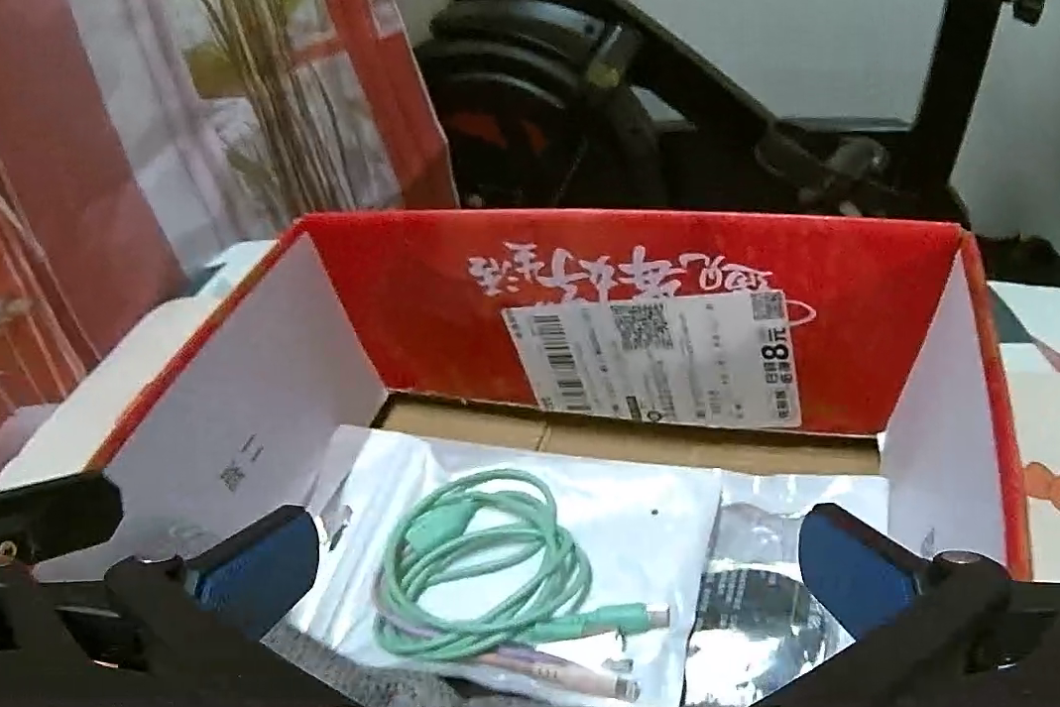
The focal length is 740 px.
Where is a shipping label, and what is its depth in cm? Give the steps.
Pixel: (654, 363)
Edge pixels: (524, 371), (794, 358)
Apparent span = √((794 − 524)² + (371 − 358)²) = 270 px
Actual span ≈ 12.9 cm
Distance from the camera = focal length × actual span / apparent span = 740 × 12.9 / 270 = 35.4 cm
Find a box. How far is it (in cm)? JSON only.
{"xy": [625, 289], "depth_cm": 31.5}
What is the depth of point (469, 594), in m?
0.269
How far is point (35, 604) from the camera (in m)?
0.071
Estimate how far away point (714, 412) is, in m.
0.340
